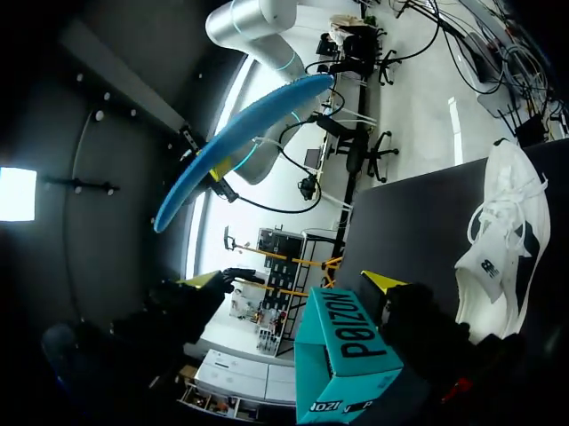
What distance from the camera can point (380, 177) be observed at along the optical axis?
7.008ft

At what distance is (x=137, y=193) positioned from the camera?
7.552 feet

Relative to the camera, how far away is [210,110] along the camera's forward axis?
3.014m

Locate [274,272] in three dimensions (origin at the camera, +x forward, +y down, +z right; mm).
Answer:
(2844, 1013, -227)

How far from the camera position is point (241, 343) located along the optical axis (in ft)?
9.709

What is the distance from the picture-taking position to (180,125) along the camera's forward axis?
8.310 feet

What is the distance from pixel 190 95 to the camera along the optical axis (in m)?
2.790

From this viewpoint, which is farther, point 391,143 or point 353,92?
point 353,92

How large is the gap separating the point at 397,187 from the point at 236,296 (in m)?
3.538

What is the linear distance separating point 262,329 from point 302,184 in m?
2.863

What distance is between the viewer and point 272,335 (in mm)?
3025

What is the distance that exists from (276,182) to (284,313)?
230.0cm

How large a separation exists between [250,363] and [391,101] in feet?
15.501

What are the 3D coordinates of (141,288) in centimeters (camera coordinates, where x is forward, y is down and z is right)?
(252.2, 153.8, -281.9)

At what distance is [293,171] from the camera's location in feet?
10.401

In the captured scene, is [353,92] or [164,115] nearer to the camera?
[164,115]
